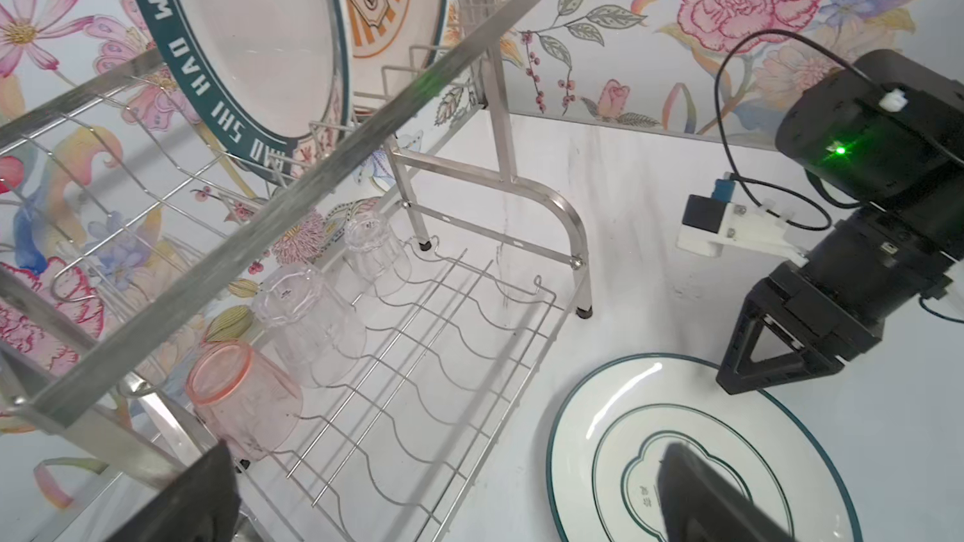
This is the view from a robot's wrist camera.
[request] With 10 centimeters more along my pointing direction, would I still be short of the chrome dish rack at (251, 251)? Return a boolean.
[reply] False
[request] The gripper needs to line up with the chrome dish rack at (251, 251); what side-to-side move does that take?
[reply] Left: 6.0 centimeters.
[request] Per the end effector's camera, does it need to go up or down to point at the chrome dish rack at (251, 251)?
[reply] Up.
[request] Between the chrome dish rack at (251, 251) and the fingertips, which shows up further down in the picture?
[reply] The fingertips.
